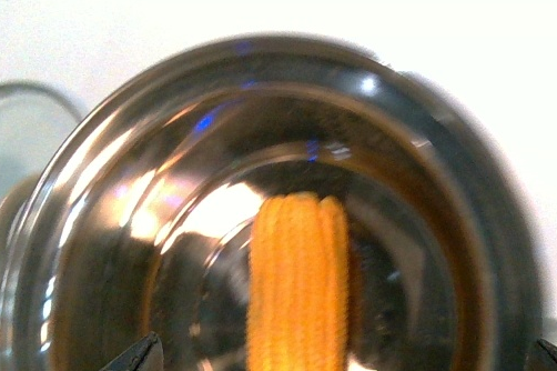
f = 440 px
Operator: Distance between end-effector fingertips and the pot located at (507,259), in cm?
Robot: 9.0
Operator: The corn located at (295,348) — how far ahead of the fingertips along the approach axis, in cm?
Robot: 9.6
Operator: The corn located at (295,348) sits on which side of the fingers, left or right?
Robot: left
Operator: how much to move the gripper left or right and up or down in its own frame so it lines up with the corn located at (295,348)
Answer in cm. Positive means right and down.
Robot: [-1.4, 8.6]
